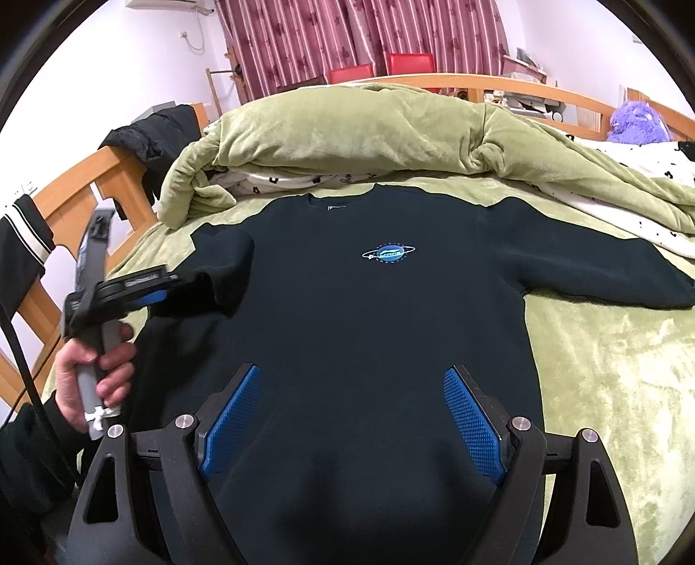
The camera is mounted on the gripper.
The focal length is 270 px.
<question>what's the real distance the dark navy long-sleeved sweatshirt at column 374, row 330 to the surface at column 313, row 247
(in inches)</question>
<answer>7.6 inches.</answer>
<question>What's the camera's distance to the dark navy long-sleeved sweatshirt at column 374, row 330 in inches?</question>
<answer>10.8 inches.</answer>
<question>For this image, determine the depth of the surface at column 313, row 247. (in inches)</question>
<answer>16.1 inches.</answer>
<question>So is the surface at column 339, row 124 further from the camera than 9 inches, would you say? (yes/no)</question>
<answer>Yes.</answer>
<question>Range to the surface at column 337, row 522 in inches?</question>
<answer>5.7 inches.</answer>
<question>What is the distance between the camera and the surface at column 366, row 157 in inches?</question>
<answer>20.3 inches.</answer>
